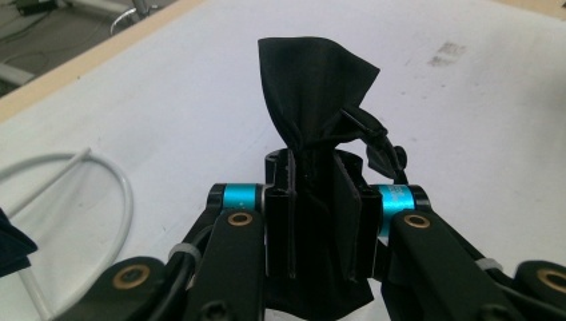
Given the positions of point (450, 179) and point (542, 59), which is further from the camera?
point (542, 59)

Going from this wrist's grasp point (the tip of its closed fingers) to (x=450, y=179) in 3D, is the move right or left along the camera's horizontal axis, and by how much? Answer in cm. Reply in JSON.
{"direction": "right", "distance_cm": 11.9}

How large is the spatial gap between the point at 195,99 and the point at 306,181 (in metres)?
0.219

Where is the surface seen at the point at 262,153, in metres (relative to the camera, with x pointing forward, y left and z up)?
(0.239, 0.016, 0.005)

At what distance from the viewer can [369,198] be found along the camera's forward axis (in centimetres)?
6.8

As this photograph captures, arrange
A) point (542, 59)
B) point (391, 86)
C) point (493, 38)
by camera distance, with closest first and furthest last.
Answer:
1. point (391, 86)
2. point (542, 59)
3. point (493, 38)

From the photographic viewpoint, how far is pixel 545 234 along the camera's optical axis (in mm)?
196

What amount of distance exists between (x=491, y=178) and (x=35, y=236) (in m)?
0.338

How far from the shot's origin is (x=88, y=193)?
0.724ft

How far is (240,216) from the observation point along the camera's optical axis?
0.066m

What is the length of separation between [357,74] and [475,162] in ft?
0.612

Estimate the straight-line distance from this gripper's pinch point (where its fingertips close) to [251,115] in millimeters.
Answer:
162

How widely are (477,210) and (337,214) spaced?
17.9 cm

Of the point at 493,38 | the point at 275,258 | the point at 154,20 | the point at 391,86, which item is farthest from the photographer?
the point at 154,20

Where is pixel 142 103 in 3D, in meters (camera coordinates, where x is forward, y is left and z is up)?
(0.275, 0.134, 0.053)

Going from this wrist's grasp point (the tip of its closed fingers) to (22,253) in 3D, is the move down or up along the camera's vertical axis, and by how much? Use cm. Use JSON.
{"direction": "down", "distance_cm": 3.5}

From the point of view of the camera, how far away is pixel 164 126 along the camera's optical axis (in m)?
0.258

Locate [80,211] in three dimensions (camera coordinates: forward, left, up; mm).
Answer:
(212, 149, -39)

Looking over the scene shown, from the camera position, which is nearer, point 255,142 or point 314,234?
point 314,234

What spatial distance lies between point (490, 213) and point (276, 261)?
19.8cm

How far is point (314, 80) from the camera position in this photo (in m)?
0.092

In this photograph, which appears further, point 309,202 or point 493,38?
point 493,38

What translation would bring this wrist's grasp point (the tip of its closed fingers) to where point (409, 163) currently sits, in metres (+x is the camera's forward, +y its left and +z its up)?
(0.117, -0.090, 0.003)

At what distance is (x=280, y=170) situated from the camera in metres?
0.083

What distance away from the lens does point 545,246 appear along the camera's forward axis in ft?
0.627

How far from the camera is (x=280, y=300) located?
80 mm

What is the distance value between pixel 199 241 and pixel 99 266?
16.8 centimetres
